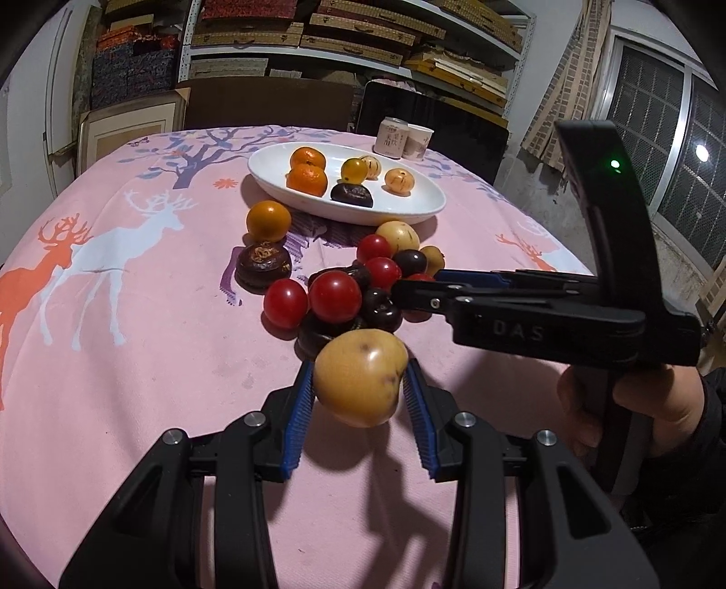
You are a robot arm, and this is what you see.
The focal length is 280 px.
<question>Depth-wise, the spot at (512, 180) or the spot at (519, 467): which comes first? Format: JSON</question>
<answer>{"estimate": "spot at (519, 467)"}</answer>
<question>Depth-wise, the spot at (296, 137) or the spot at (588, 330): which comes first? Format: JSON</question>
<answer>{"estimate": "spot at (588, 330)"}</answer>
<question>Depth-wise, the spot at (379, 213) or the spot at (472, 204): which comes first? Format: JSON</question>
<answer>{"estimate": "spot at (379, 213)"}</answer>
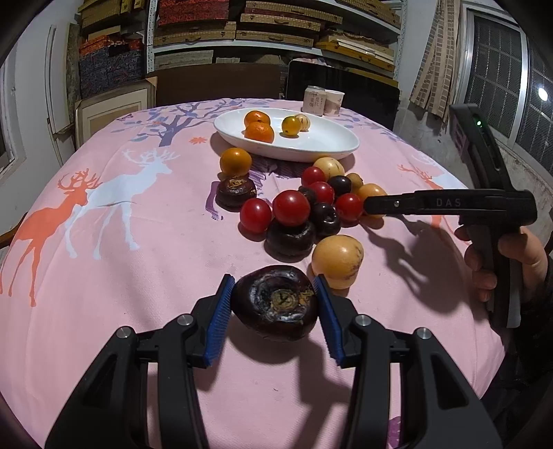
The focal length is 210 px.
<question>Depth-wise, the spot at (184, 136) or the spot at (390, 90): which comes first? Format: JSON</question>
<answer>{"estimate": "spot at (184, 136)"}</answer>
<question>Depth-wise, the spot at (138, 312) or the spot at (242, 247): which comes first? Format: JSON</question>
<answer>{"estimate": "spot at (138, 312)"}</answer>
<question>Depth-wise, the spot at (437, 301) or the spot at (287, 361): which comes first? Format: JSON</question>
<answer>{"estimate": "spot at (287, 361)"}</answer>
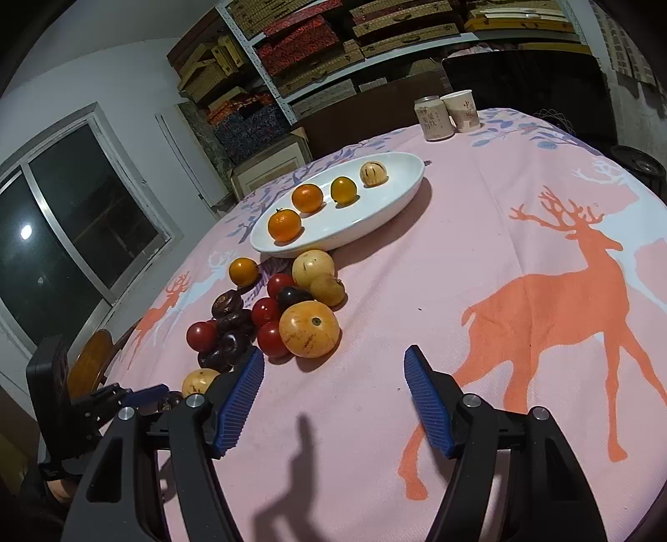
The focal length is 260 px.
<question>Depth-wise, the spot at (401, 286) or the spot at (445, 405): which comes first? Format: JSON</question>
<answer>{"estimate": "spot at (445, 405)"}</answer>
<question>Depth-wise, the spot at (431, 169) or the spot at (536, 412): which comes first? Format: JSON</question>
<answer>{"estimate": "spot at (536, 412)"}</answer>
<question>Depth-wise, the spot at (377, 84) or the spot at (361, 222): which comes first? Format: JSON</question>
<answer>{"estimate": "spot at (361, 222)"}</answer>
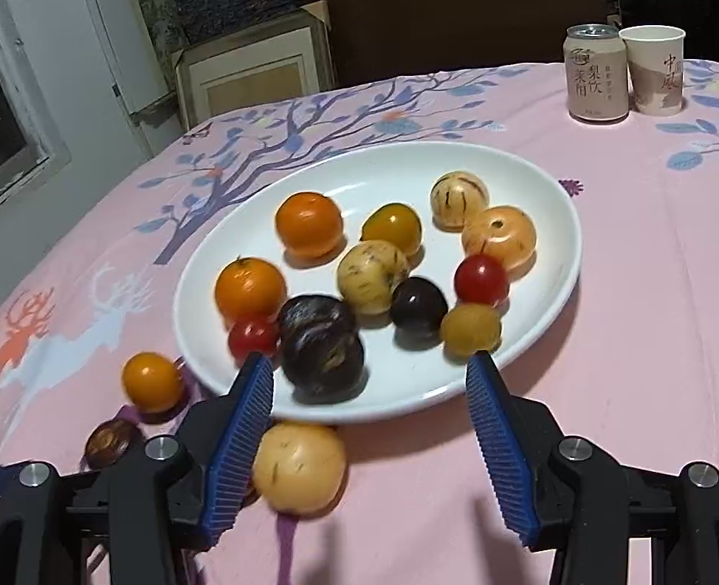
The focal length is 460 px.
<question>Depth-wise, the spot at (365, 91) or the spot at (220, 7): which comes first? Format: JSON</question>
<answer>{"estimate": "spot at (365, 91)"}</answer>
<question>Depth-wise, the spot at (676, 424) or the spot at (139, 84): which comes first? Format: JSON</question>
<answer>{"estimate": "spot at (676, 424)"}</answer>
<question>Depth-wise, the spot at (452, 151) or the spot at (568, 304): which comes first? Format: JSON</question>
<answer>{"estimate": "spot at (568, 304)"}</answer>
